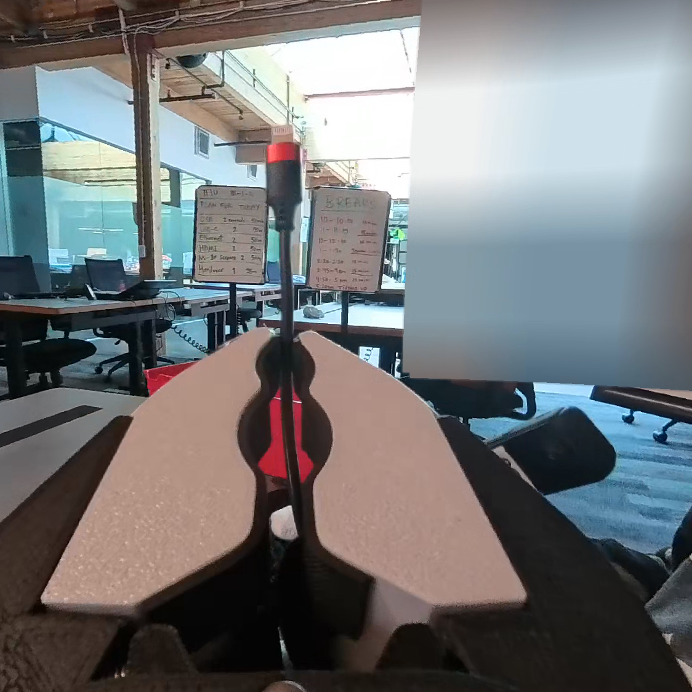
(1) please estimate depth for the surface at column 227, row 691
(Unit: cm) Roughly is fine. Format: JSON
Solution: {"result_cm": 5}
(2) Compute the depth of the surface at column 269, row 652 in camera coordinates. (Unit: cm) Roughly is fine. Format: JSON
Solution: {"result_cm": 26}
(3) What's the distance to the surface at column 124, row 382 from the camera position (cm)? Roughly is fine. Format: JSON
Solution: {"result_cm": 385}
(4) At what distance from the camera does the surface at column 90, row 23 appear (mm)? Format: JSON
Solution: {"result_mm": 4562}
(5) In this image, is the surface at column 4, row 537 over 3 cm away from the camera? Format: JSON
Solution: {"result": true}
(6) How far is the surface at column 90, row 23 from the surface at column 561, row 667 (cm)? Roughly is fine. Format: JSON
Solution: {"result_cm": 596}
